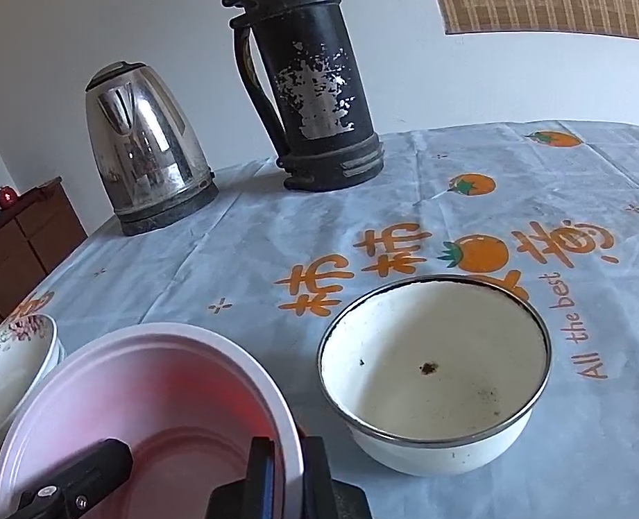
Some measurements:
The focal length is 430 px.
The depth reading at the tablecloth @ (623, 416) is 17 cm.
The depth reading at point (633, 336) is 21 cm.
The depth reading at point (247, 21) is 44 cm.
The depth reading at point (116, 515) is 13 cm.
